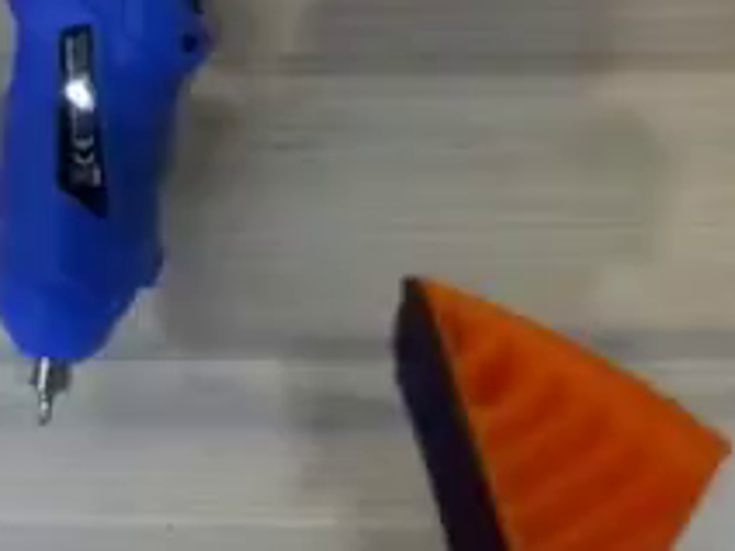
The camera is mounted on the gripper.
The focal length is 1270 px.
Query: How far is the screwdriver located at column 98, row 12 from where the picture was taken? No need to be exact. Use a full sentence.
Result: The z-distance from the camera to the screwdriver located at column 98, row 12 is 32cm.
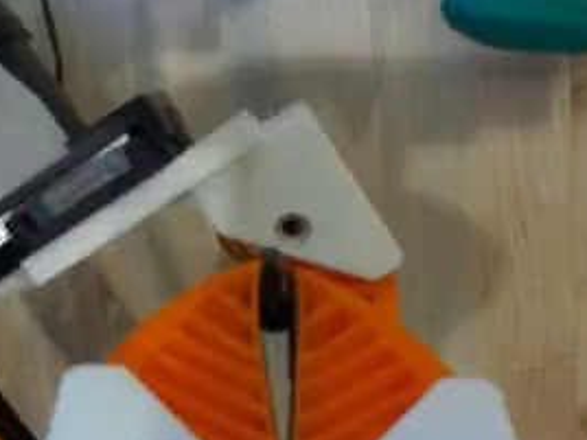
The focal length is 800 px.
Query: How far is the dark green vegetable located at column 544, row 9 from where the picture was taken? No need to be exact. Use a full sentence.
Result: The z-distance from the camera to the dark green vegetable located at column 544, row 9 is 36cm.
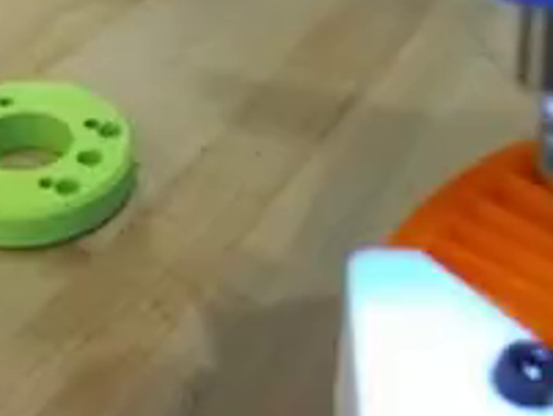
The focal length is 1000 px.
Query: How far is the lime-green disc located at column 23, row 158 from where the picture was taken? No need to be exact. Use a full sentence.
Result: The z-distance from the camera to the lime-green disc located at column 23, row 158 is 43cm.
